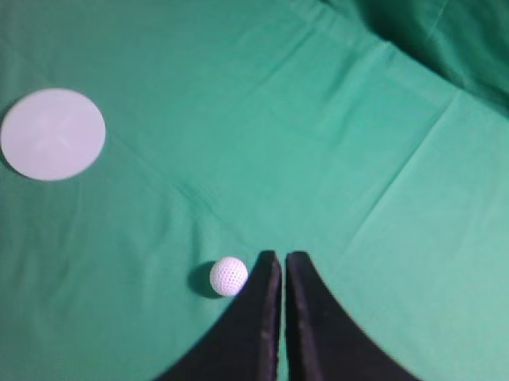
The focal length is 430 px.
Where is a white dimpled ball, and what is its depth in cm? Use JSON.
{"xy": [230, 274], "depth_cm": 44.9}
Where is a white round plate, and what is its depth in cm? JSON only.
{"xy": [54, 129], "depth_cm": 54.1}
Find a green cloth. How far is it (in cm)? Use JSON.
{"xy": [269, 125], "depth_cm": 57.2}
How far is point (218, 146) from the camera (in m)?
0.555
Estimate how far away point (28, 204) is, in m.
0.508
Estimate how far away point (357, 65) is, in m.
0.621
